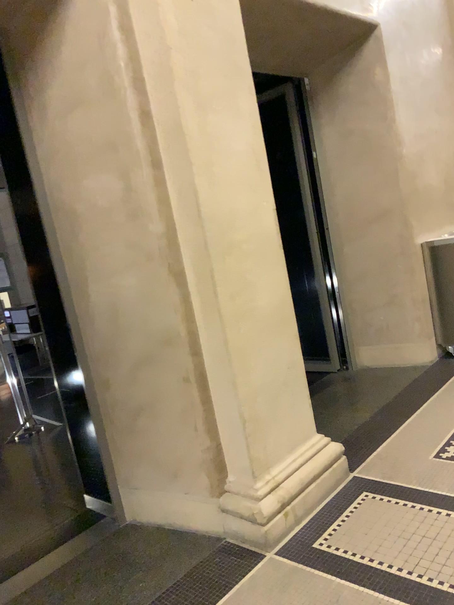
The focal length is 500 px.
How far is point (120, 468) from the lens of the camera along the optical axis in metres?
2.62

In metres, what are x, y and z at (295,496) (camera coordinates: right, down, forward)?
(0.33, 0.95, 2.39)

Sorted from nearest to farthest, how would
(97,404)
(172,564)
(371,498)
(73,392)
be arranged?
(172,564) < (371,498) < (97,404) < (73,392)

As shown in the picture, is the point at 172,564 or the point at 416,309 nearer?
the point at 172,564

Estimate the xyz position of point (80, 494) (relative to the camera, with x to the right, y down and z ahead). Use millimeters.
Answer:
(-892, 1215, 3090)

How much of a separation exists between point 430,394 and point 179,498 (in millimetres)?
1957

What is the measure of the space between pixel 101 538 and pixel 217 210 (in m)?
1.76

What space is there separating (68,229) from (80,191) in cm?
20

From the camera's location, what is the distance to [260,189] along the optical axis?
2498 millimetres

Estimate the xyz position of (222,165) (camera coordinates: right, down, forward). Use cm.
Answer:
(-2, -59, 230)

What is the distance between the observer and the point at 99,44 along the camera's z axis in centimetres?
216

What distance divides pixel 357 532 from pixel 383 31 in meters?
3.68

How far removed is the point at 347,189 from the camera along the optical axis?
166 inches

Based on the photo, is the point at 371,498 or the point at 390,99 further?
the point at 390,99

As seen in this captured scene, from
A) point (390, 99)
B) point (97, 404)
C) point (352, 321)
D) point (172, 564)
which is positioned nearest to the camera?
point (172, 564)

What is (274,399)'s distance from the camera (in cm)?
244

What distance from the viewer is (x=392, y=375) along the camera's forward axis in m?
4.08

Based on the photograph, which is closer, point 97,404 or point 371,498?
point 371,498

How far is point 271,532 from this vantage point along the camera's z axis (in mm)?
2232

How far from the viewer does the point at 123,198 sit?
2268 millimetres

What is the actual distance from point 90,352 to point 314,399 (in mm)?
2097

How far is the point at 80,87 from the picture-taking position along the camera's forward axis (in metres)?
2.25

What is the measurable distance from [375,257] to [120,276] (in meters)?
2.59
